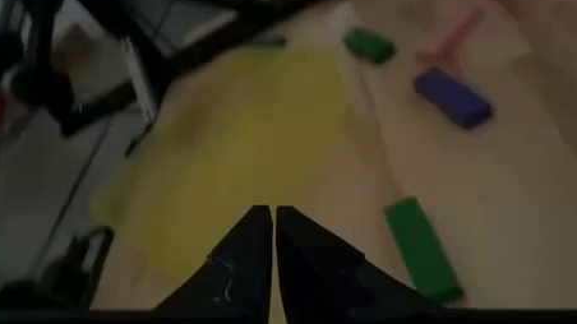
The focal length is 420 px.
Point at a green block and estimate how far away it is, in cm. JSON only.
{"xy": [429, 269], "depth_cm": 25.0}
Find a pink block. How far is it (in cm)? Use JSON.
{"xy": [443, 45], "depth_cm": 40.0}
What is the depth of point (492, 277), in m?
0.239
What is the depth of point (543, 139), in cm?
27.9
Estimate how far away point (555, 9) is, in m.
0.351
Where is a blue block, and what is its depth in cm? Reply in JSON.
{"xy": [466, 109], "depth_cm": 31.5}
